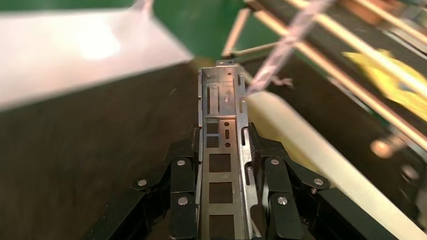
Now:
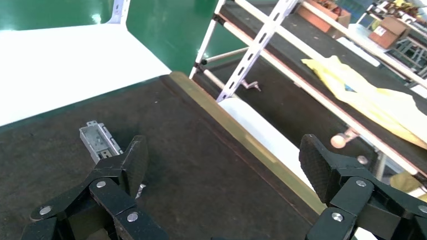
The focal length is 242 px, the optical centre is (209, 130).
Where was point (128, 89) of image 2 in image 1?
[142, 74]
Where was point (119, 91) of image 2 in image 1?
[131, 76]
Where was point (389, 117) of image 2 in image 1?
out of view
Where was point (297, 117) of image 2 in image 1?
[333, 119]
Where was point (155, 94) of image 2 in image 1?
[173, 82]
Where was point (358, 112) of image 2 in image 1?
[414, 115]
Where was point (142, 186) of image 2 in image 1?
hidden
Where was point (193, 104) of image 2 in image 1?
hidden
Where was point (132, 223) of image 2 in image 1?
on the gripper
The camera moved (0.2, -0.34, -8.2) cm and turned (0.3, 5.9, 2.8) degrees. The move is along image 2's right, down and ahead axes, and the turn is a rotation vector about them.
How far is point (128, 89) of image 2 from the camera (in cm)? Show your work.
Match in image 1: (142, 74)
Lens distortion: small
With the camera's turn undone = (142, 74) rotated by (-0.3, -5.9, -2.8) degrees = (112, 77)
Disparity in x = 112 - 128 = -16 px
Pixels from centre = 112 - 209 = -97 px
Depth = (focal length · move right - pixels from centre · move ahead) / disparity = (242 · 0.2 - (-97) · (-8.2)) / (-16) = (48.4 - 795.4) / (-16) = -747 / (-16) = 46.7 cm
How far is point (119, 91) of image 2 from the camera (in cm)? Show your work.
Match in image 1: (131, 76)
Lens distortion: small
With the camera's turn undone = (131, 76) rotated by (-0.3, -5.9, -2.8) degrees = (100, 80)
Disparity in x = 100 - 119 = -19 px
Pixels from centre = 100 - 209 = -109 px
Depth = (focal length · move right - pixels from centre · move ahead) / disparity = (242 · 0.2 - (-109) · (-8.2)) / (-19) = (48.4 - 893.8) / (-19) = -845.4 / (-19) = 44.5 cm
